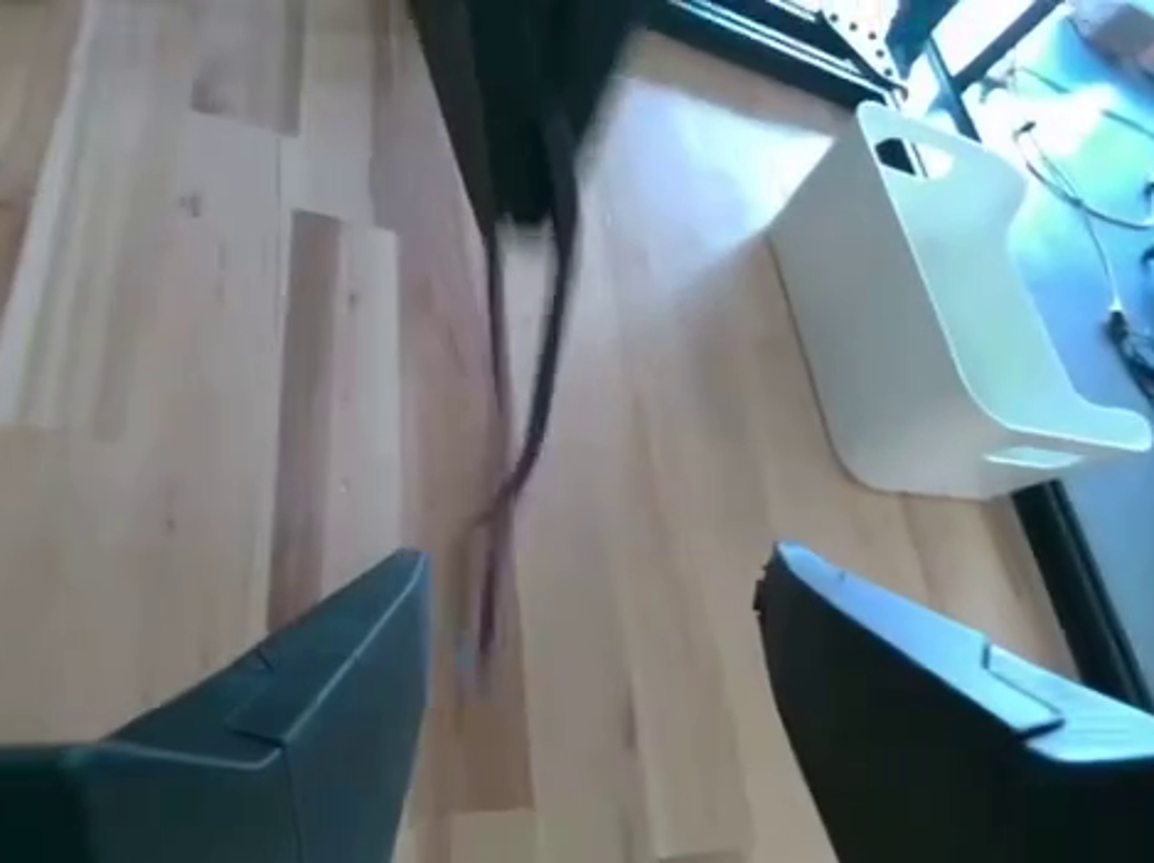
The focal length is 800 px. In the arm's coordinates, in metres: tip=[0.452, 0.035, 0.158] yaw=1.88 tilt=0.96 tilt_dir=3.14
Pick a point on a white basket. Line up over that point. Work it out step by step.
White basket: at (960, 416)
Going straight down, the gripper lands at: (341, 759)
Offset right in the picture ≈ 0.240 m
Offset up in the picture ≈ 0.149 m
Picture right, in the arm's axes = (cos(yaw), sin(yaw)) = (cos(1.88), sin(1.88)) = (-0.304, 0.953)
Picture up, in the arm's axes = (-sin(yaw), cos(yaw)) = (-0.953, -0.304)
Move = offset right * picture right + offset up * picture up = 0.240 * (-0.304, 0.953) + 0.149 * (-0.953, -0.304) = (-0.215, 0.183) m
Goal = tip + move = (0.452, 0.035) + (-0.215, 0.183) = (0.237, 0.218) m
Distance to move = sqrt((-0.215)^2 + 0.183^2) = 0.282 m
Lined up before moving (within 0.02 m)? 0.282 >= 0.02, so no
